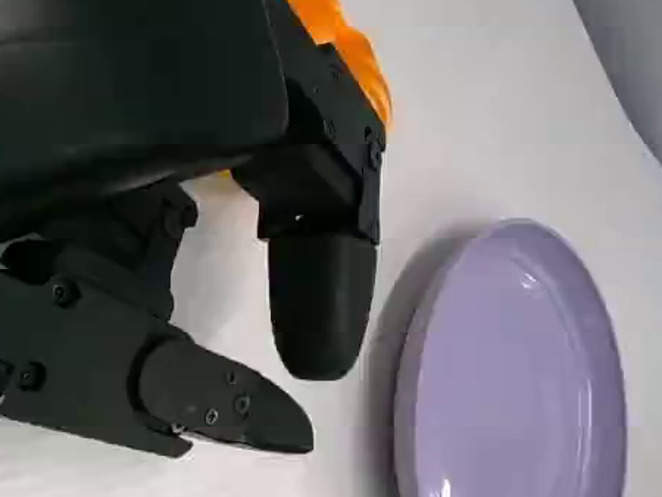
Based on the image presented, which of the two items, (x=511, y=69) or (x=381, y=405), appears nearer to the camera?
(x=381, y=405)

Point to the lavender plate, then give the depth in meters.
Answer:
(521, 416), 0.307 meters

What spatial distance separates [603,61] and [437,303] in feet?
1.231

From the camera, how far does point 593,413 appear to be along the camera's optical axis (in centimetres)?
34.6

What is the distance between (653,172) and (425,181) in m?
0.314

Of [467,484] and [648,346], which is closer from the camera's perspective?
[467,484]

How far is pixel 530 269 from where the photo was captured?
1.054 ft

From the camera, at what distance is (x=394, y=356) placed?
0.826 ft

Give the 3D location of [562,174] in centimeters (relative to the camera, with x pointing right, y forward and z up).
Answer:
(14.7, 38.0, 4.7)

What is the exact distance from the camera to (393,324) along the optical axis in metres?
0.254

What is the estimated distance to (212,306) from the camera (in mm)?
193

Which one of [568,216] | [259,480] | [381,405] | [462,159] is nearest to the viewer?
[259,480]

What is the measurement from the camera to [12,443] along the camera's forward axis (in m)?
0.146

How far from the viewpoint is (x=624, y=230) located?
0.442 meters

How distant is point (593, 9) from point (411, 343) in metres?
0.384

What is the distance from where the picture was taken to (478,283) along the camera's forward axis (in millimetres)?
292

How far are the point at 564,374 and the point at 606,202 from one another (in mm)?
149

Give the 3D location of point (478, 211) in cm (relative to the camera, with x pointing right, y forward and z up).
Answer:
(7.7, 30.9, 1.9)
